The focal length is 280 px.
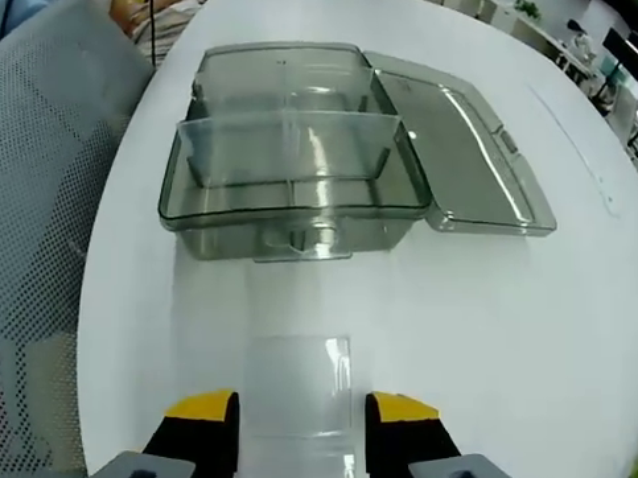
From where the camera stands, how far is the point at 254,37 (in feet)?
0.891

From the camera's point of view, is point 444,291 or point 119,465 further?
point 444,291

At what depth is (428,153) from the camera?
156 mm

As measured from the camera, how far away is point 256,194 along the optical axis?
15.9 centimetres

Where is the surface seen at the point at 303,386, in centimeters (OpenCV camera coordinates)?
(-0.7, 6.7, 11.5)

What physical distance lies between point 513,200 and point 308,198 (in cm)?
13.7

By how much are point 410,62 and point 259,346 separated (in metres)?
0.242

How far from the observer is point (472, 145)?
17.2 cm

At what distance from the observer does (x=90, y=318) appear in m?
0.115

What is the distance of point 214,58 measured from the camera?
0.166 m

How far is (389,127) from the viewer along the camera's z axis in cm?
13.3

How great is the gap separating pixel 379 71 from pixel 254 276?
0.184 metres

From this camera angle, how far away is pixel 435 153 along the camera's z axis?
157mm

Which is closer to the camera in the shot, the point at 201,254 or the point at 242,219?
the point at 242,219

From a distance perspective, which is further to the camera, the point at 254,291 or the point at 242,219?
the point at 254,291

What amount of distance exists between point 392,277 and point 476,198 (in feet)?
0.232

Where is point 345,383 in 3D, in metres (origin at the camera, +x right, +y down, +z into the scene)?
(0.013, 0.067, 0.118)

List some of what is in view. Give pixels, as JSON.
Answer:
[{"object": "clear short divider", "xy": [297, 376]}]
